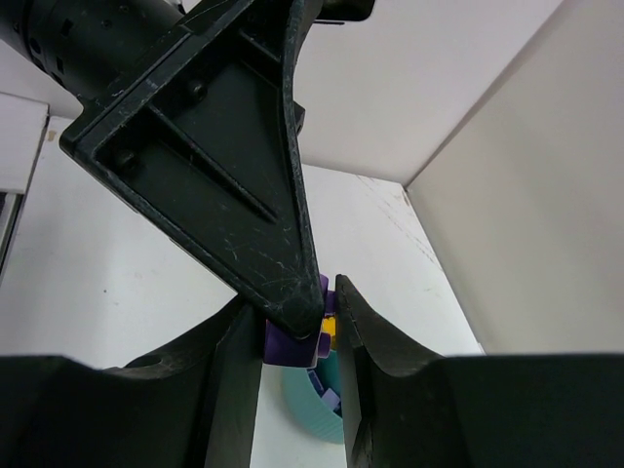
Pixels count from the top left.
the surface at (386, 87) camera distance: 0.707 meters.
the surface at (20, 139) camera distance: 0.537 meters.
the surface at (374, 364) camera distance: 0.068 meters.
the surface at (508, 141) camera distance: 0.713 meters.
